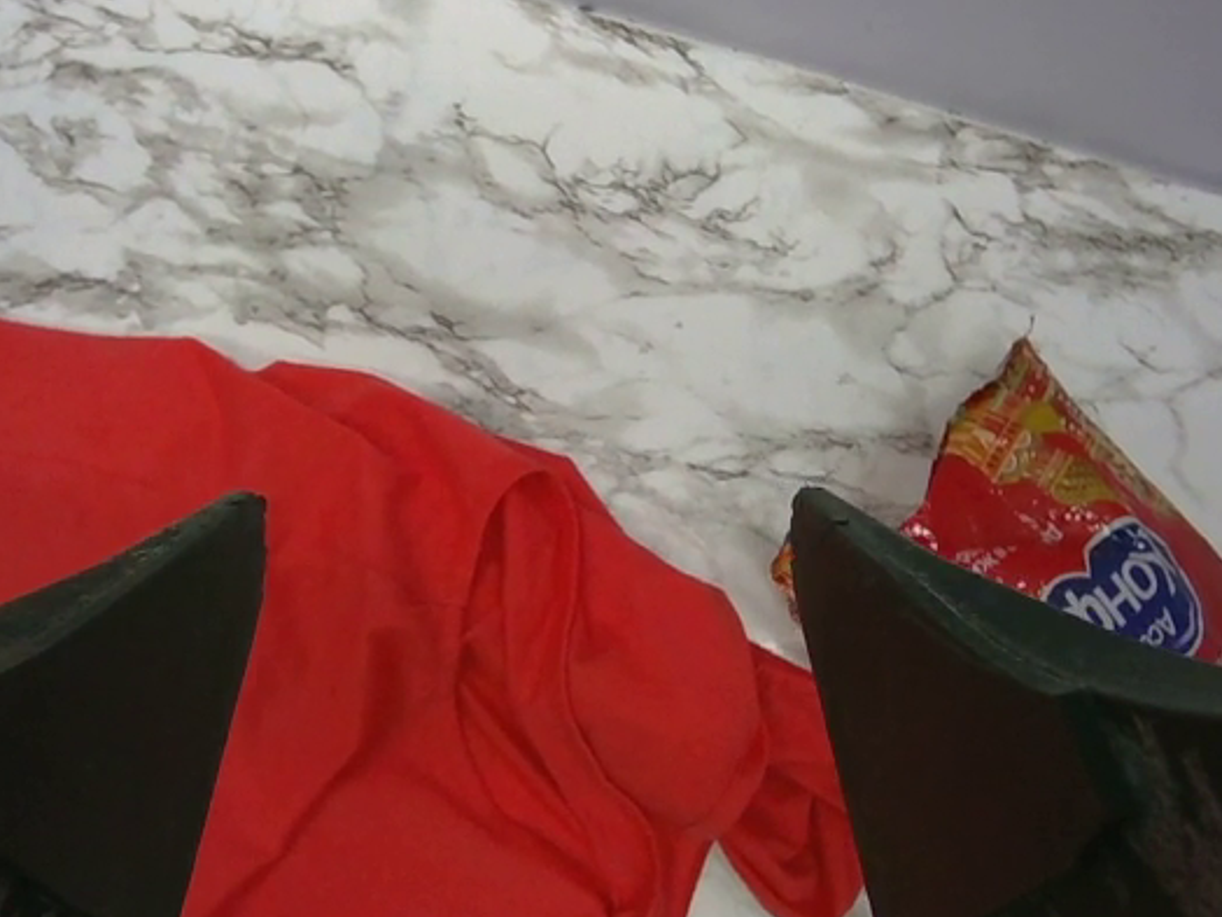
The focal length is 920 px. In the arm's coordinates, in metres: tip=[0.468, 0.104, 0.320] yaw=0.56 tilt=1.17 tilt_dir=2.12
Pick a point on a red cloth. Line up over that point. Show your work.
Red cloth: at (504, 724)
Going straight down, the gripper lands at: (530, 616)
Offset right in the image ≈ -0.011 m
Offset up in the image ≈ -0.046 m
Image right, in the arm's axes = (cos(yaw), sin(yaw)) = (cos(0.56), sin(0.56)) = (0.847, 0.531)
Image up, in the arm's axes = (-sin(yaw), cos(yaw)) = (-0.531, 0.847)
Move = offset right × image right + offset up × image up = -0.011 × (0.847, 0.531) + (-0.046) × (-0.531, 0.847) = (0.015, -0.045) m
Goal = tip + move = (0.468, 0.104) + (0.015, -0.045) = (0.483, 0.059) m
Length of the move = √(0.015² + (-0.045)²) = 0.047 m
Already lined up (within 0.02 m)? 0.047 ≥ 0.02, so no
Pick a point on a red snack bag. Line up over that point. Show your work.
Red snack bag: at (1038, 505)
Going straight down, the gripper lands at: (530, 616)
Offset right in the image ≈ 0.216 m
Offset up in the image ≈ 0.041 m
Image right, in the arm's axes = (cos(yaw), sin(yaw)) = (cos(0.56), sin(0.56)) = (0.847, 0.531)
Image up, in the arm's axes = (-sin(yaw), cos(yaw)) = (-0.531, 0.847)
Move = offset right × image right + offset up × image up = 0.216 × (0.847, 0.531) + 0.041 × (-0.531, 0.847) = (0.161, 0.149) m
Goal = tip + move = (0.468, 0.104) + (0.161, 0.149) = (0.629, 0.253) m
Length of the move = √(0.161² + 0.149²) = 0.219 m
Already lined up (within 0.02 m)? 0.219 ≥ 0.02, so no
